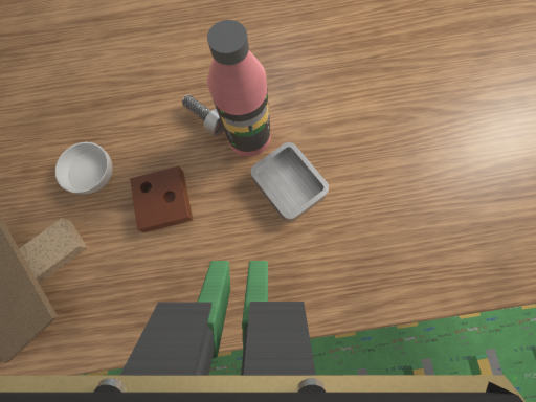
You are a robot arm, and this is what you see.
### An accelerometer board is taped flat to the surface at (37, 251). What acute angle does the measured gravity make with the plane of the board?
90 degrees

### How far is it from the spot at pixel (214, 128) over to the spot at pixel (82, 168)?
17 cm

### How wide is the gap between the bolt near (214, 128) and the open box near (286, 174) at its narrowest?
7 cm

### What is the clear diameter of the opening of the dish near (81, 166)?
6 cm

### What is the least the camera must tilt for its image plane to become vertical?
75 degrees

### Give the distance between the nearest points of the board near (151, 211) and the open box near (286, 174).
8 cm

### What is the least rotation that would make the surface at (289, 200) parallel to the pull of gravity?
90 degrees

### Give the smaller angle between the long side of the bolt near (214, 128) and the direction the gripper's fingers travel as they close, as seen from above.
40 degrees

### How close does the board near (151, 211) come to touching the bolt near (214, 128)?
6 cm

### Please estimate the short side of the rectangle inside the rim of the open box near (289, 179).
5 cm

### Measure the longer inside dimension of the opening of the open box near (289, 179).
7 cm

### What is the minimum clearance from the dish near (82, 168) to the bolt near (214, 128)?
11 cm

